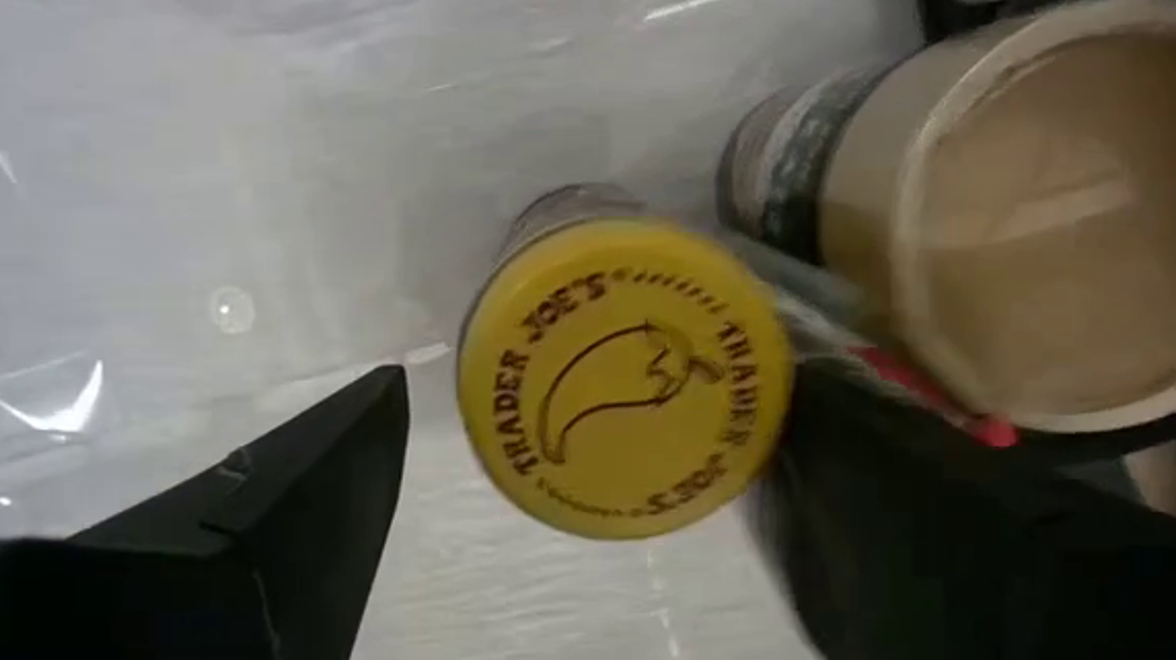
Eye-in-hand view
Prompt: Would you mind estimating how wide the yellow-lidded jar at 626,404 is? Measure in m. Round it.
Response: 0.05 metres.

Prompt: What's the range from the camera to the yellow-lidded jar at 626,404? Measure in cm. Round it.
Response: 10 centimetres.

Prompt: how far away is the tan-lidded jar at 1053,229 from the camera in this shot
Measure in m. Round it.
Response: 0.10 metres.

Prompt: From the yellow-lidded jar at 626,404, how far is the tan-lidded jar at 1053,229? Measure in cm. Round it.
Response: 7 centimetres.

